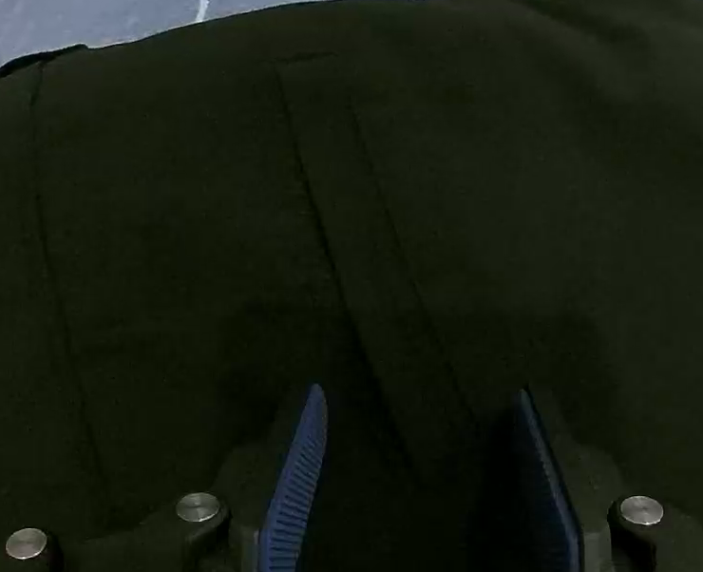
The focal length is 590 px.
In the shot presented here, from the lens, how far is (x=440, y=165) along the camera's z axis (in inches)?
5.65

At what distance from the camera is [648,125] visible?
6.37 inches

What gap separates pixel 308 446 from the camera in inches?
4.11

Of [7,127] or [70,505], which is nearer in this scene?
[70,505]

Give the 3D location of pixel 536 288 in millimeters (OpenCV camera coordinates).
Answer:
(44, 1, 136)

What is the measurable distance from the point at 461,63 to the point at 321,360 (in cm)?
9.5

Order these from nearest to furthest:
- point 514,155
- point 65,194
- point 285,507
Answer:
1. point 285,507
2. point 65,194
3. point 514,155

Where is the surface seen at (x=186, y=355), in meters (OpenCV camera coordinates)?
(-0.035, 0.015, 0.121)

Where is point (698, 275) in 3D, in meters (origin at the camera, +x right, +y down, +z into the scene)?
(0.098, -0.002, 0.145)

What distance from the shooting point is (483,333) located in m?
0.130

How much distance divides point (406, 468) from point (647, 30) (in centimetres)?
17.7

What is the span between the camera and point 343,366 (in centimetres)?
12.4

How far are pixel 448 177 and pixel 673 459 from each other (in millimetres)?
91

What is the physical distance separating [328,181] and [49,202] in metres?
0.069

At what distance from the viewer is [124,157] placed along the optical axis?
132mm

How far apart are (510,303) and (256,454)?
71 millimetres

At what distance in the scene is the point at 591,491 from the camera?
0.260ft

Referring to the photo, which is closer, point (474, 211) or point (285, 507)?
point (285, 507)

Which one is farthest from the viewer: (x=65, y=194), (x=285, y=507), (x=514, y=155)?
(x=514, y=155)

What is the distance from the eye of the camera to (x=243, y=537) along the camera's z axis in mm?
74

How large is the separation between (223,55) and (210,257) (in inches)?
2.32

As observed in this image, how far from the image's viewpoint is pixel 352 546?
111 millimetres
